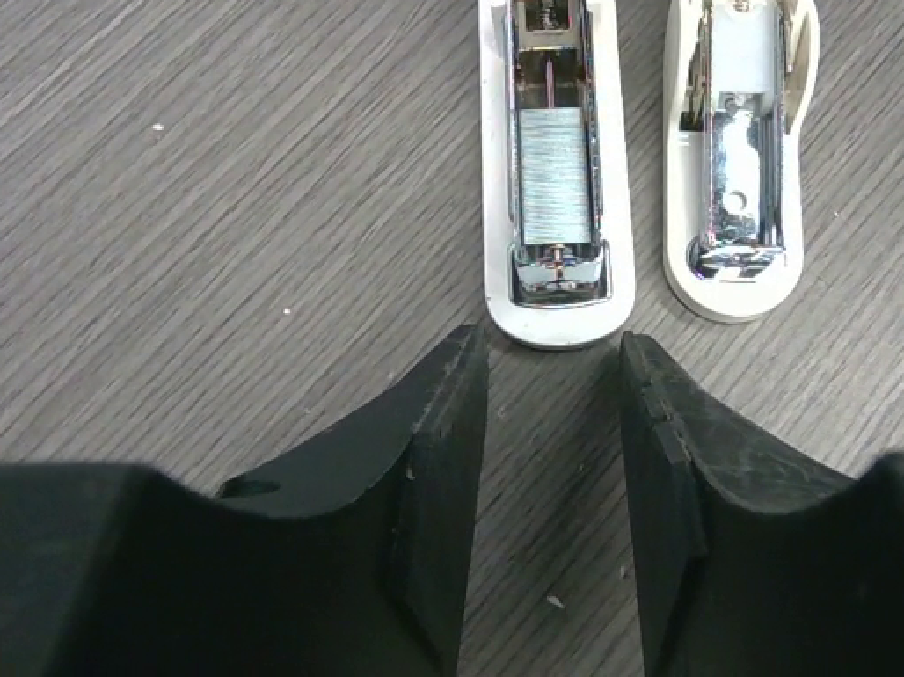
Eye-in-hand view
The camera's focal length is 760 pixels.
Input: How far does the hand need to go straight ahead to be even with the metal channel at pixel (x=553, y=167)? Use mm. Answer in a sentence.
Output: In the pointing direction, the distance still to close between the jaws and the metal channel at pixel (x=553, y=167) is 20 millimeters.
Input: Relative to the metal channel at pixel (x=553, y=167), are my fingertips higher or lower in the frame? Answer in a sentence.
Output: In the frame, the fingertips appear lower than the metal channel at pixel (x=553, y=167).
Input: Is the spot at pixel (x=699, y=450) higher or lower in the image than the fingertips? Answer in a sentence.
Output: In the image, the spot at pixel (x=699, y=450) appears lower than the fingertips.
